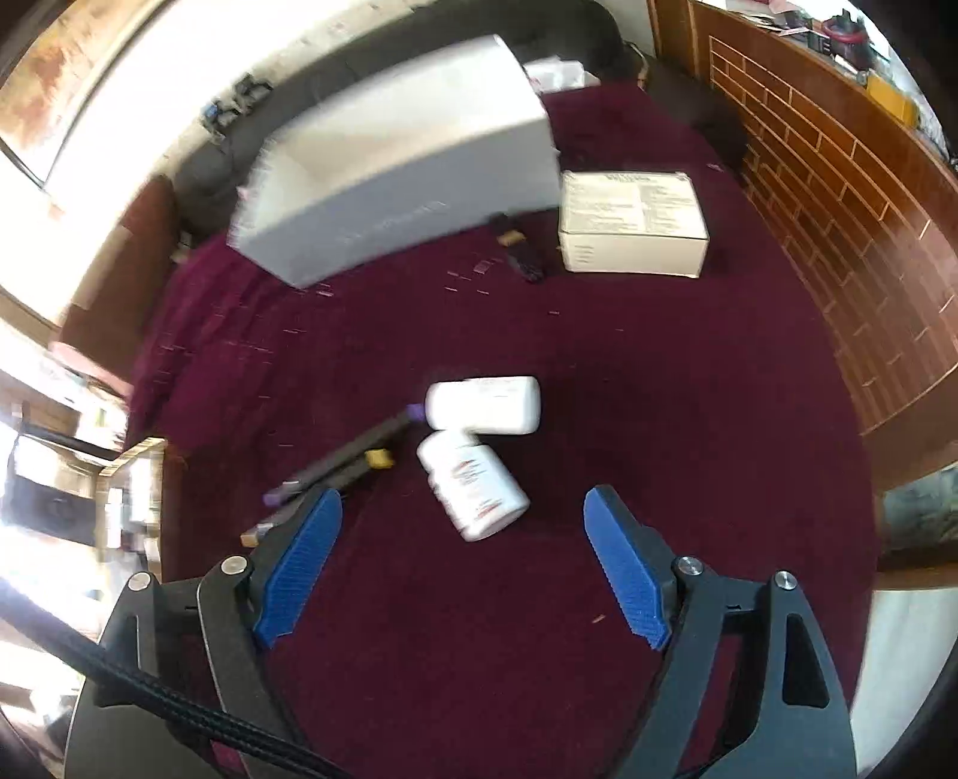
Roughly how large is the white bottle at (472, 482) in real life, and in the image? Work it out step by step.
Actual size ≈ 6.4 cm
Opposite edges: (439, 431), (502, 528)
Apparent size = √((502 − 439)² + (528 − 431)²) = 116 px
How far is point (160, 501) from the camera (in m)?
0.277
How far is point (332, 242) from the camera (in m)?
0.283
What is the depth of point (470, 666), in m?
0.175
